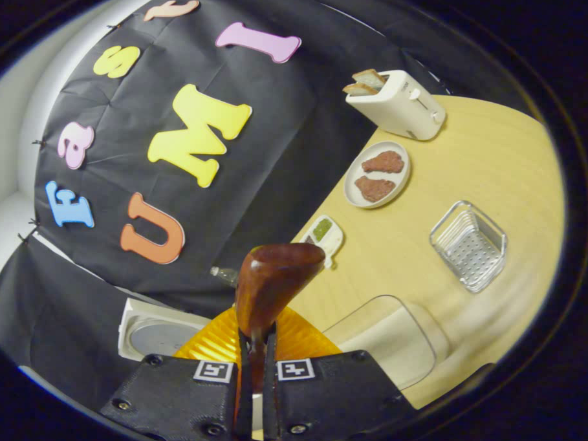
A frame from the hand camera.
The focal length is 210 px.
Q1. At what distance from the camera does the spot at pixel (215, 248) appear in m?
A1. 0.774 m

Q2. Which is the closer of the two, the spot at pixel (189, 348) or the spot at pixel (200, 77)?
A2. the spot at pixel (189, 348)

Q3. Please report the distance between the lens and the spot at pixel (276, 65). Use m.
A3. 0.515 m

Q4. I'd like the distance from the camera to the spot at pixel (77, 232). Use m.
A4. 0.571 m

